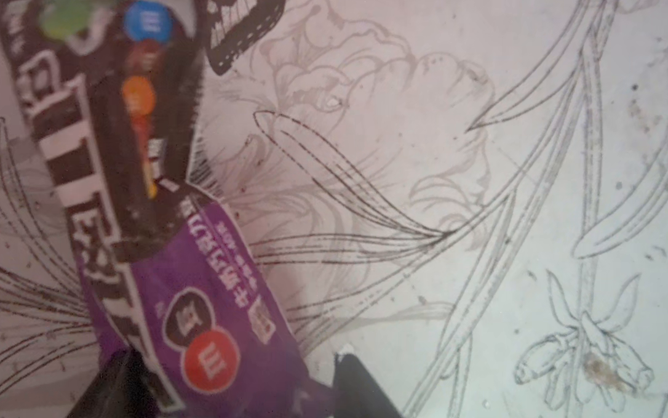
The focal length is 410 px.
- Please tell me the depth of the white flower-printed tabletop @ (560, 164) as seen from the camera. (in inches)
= 5.5
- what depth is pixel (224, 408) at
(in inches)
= 3.1
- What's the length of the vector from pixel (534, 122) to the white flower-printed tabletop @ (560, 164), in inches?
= 0.5
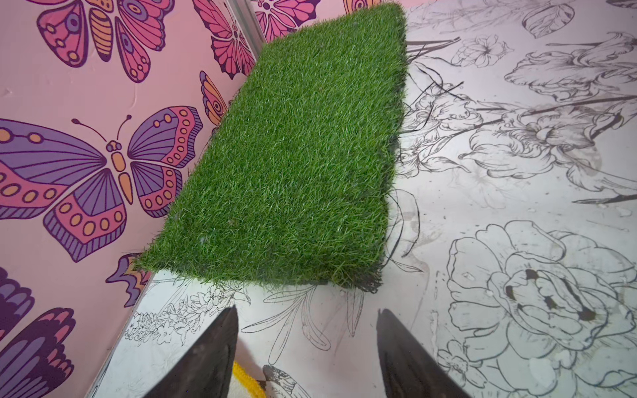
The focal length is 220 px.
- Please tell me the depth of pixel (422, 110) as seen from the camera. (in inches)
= 10.4
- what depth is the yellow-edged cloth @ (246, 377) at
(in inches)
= 6.7
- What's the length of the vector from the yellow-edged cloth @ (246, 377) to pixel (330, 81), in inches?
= 13.9
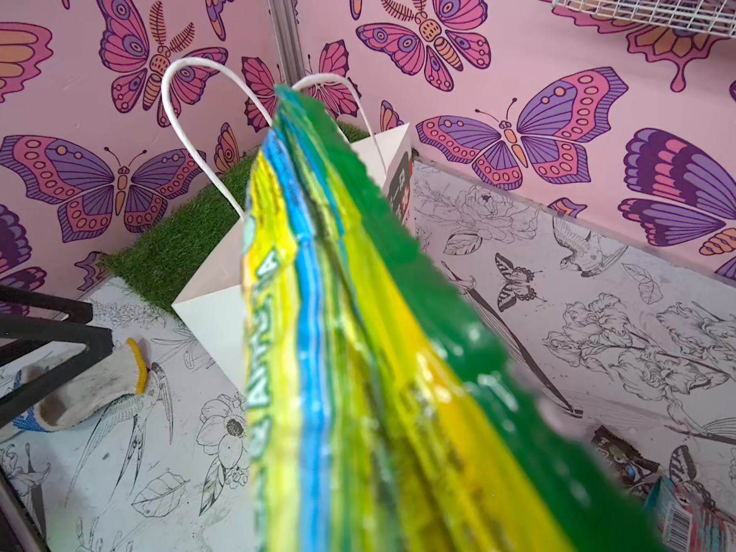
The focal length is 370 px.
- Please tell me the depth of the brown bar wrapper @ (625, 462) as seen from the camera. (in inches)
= 14.5
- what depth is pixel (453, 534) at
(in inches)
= 3.0
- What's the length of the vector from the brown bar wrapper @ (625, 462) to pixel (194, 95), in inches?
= 30.2
